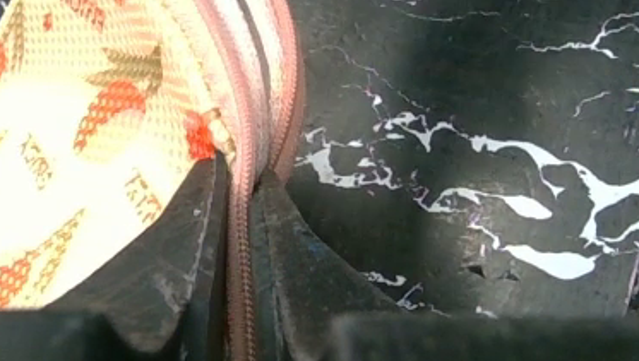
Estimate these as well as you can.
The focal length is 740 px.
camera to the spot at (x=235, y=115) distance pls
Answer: About 14.1 centimetres.
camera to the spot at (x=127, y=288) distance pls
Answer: About 8.6 centimetres.
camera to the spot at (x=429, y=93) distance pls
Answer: About 27.2 centimetres.
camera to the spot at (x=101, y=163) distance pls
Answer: About 18.0 centimetres.
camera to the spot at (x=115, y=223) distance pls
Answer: About 16.9 centimetres.
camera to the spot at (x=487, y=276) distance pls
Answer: About 24.7 centimetres.
